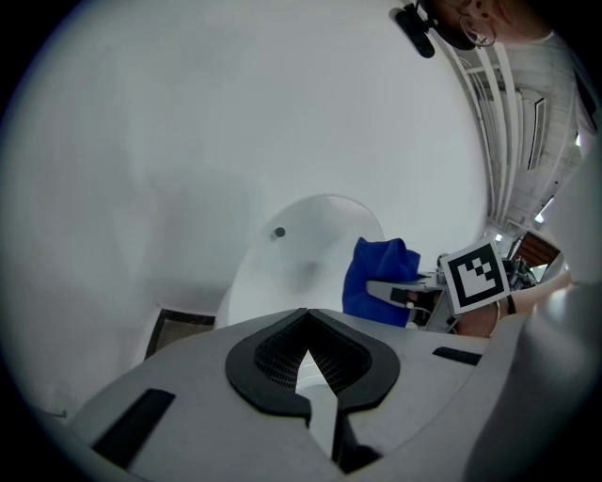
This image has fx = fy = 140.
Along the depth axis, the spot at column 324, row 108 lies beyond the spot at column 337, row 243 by 10.4 centimeters.
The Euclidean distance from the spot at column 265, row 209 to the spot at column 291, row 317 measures 46.0 centimeters.
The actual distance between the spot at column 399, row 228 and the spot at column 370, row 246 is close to 72.4 centimeters.
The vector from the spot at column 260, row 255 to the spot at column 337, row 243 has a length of 15.7 centimeters.
